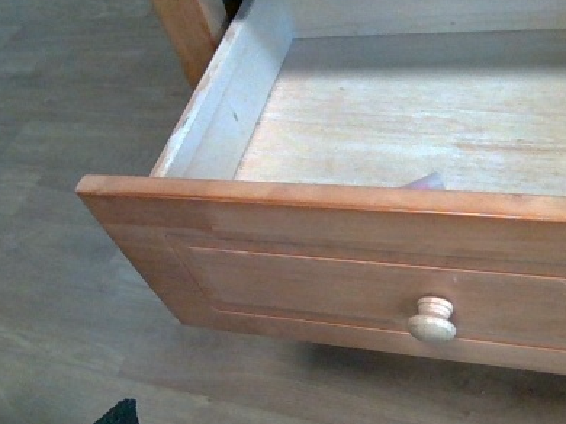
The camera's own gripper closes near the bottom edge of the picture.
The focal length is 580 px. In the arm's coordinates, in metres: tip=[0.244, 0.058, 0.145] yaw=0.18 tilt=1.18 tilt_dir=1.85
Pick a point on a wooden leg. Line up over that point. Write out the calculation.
Wooden leg: pixel (190, 10)
Spot straight below the gripper: below the picture
Error right in the picture ≈ -0.123 m
Error up in the picture ≈ 0.353 m
Picture right, in the arm's axes = (cos(yaw), sin(yaw)) = (cos(0.18), sin(0.18)) = (0.984, 0.179)
Picture up, in the arm's axes = (-sin(yaw), cos(yaw)) = (-0.179, 0.984)
Move = error right × picture right + error up × picture up = -0.123 × (0.984, 0.179) + 0.353 × (-0.179, 0.984) = (-0.184, 0.325) m
New position = tip + move = (0.244, 0.058) + (-0.184, 0.325) = (0.060, 0.383) m
Distance to move = √((-0.184)² + 0.325²) = 0.373 m
Already lined up (within 0.02 m)? 0.373 ≥ 0.02, so no
